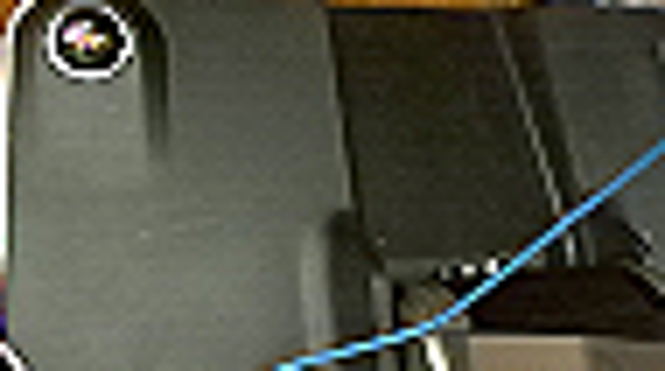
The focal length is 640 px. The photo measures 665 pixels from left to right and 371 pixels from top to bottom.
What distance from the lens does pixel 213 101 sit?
1.458ft

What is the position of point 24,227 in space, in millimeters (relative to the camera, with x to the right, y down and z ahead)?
(-189, 25, 399)

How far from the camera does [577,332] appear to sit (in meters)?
0.28

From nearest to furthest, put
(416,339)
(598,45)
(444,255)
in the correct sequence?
(416,339)
(444,255)
(598,45)

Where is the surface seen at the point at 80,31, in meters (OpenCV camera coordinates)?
(-0.167, -0.103, 0.424)

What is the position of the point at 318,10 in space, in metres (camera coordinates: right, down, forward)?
(-0.010, -0.134, 0.482)

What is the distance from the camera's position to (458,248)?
18.96 inches

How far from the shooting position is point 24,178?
0.41 meters

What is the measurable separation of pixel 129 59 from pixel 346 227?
18.6 centimetres

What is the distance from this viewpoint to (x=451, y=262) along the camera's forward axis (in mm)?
476

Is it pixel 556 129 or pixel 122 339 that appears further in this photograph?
pixel 556 129

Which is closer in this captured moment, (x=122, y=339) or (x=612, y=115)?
(x=122, y=339)

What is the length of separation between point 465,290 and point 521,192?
0.409ft

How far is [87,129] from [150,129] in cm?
3.9

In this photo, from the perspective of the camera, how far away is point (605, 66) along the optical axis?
0.54 meters

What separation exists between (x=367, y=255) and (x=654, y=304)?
0.18 m

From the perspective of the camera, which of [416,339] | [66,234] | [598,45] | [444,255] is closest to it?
[416,339]

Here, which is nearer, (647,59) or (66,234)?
(66,234)

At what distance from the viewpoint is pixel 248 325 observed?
405mm

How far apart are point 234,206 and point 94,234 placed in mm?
88

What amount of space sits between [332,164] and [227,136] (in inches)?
2.96

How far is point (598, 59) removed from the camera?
0.54m

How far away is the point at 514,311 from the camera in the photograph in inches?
14.16
